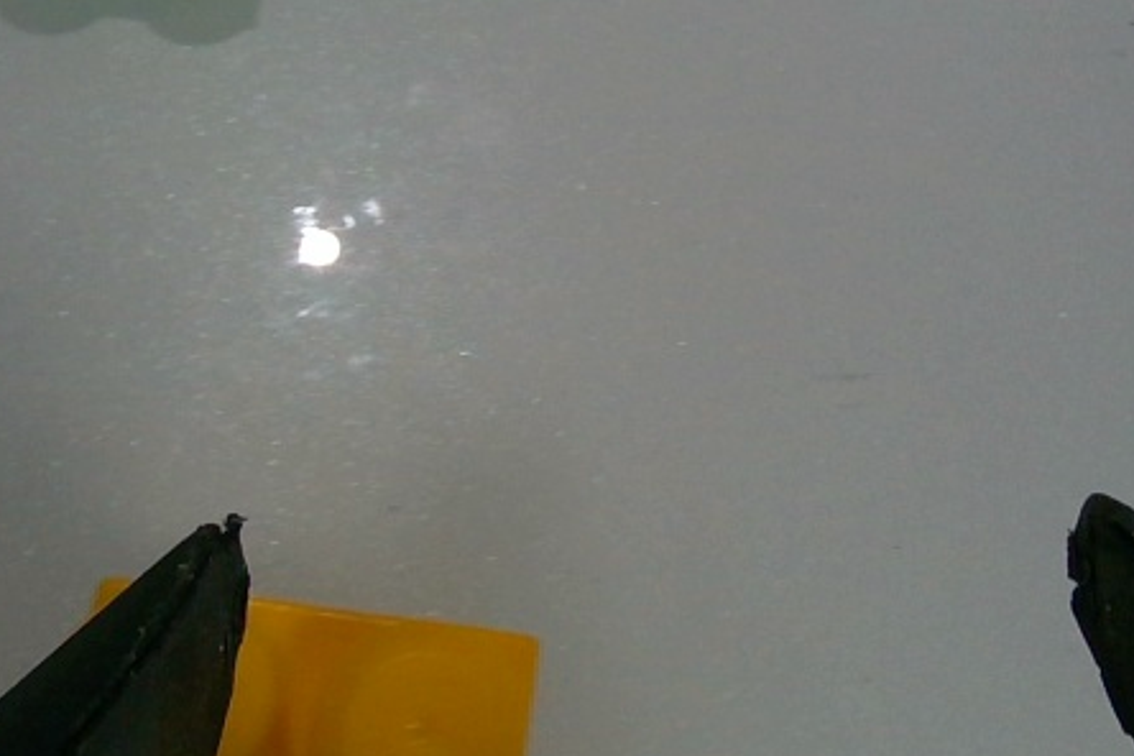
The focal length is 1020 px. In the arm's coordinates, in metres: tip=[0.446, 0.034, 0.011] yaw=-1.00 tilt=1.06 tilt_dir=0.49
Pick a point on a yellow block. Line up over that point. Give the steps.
Yellow block: at (374, 739)
Going straight down, the gripper lands at: (499, 675)
Gap right in the picture ≈ -0.023 m
Gap up in the picture ≈ -0.019 m
Picture right, in the arm's axes = (cos(yaw), sin(yaw)) = (cos(-1.00), sin(-1.00)) = (0.540, -0.841)
Picture up, in the arm's axes = (-sin(yaw), cos(yaw)) = (0.841, 0.540)
Move = gap right · picture right + gap up · picture up = -0.023 · (0.540, -0.841) + (-0.019) · (0.841, 0.540) = (-0.028, 0.009) m
Goal = tip + move = (0.446, 0.034) + (-0.028, 0.009) = (0.418, 0.043) m
Distance to move = √((-0.028)² + 0.009²) = 0.029 m
Lined up before the move (within 0.02 m)? 0.029 ≥ 0.02, so no
